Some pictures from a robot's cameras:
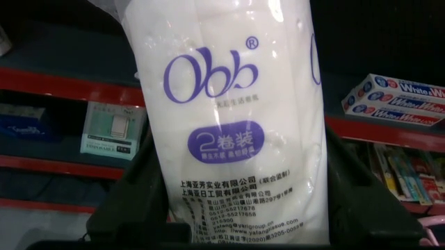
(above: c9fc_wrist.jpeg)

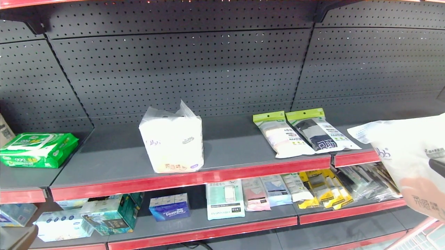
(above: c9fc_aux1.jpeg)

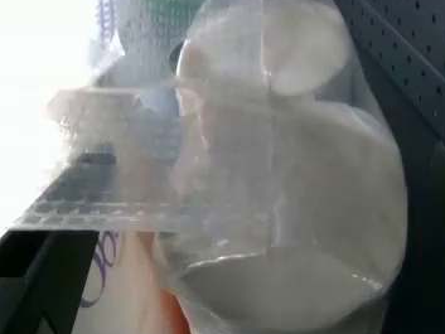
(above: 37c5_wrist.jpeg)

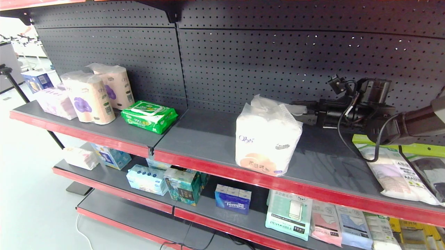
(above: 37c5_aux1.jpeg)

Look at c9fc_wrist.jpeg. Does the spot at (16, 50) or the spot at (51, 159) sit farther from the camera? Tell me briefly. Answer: The spot at (51, 159), I'd say.
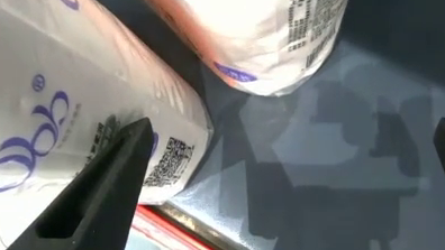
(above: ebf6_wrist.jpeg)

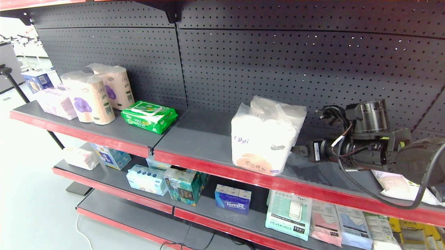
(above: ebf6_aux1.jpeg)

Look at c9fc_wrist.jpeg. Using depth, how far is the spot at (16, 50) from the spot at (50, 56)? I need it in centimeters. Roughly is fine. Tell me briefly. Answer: Close to 6 cm.
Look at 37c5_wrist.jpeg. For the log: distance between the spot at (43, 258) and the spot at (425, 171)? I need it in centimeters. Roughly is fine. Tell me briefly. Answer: 29 cm or so.
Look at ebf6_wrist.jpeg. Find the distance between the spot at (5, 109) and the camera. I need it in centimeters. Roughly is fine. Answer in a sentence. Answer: The camera is 9 cm from the spot at (5, 109).
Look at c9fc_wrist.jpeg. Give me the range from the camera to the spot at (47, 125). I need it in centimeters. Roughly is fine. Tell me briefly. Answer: About 70 cm.
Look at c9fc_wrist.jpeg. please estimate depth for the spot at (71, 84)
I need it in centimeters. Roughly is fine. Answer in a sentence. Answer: Its depth is about 42 cm.
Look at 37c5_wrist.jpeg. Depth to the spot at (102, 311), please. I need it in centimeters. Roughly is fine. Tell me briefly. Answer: Depth: 16 cm.
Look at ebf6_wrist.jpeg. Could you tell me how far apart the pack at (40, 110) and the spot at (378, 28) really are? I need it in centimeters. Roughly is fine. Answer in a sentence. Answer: It comes to 19 cm.
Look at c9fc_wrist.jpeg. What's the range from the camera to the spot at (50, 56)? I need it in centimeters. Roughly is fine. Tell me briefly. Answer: Maybe 44 cm.
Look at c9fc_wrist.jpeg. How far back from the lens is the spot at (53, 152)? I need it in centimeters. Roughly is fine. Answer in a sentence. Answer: It's about 74 cm away.
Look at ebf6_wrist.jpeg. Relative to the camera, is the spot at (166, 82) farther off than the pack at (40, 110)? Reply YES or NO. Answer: YES
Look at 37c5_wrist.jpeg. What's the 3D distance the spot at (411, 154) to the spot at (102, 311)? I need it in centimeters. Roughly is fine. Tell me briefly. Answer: Around 26 cm.
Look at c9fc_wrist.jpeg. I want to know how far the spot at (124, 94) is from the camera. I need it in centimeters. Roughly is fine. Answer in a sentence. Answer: It's roughly 44 cm from the lens.
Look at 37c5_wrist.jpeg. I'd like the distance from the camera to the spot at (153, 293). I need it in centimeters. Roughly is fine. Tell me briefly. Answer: 20 cm or so.
